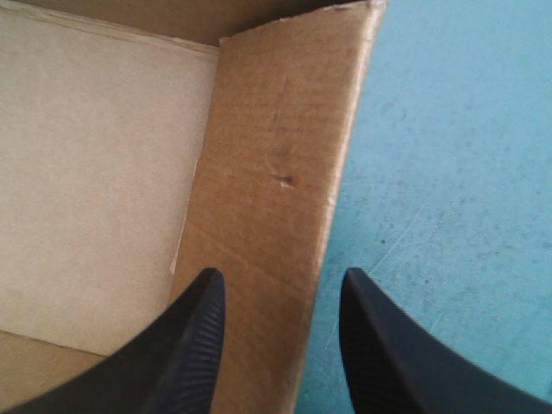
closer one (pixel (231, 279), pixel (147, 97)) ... pixel (231, 279)
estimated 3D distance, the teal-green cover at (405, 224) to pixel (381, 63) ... 3 in
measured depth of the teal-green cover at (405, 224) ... 9 in
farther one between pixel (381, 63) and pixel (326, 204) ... pixel (381, 63)
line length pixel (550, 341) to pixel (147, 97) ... 10 in
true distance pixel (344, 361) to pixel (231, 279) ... 2 in
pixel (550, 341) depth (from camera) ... 9 in
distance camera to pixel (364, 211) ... 9 in
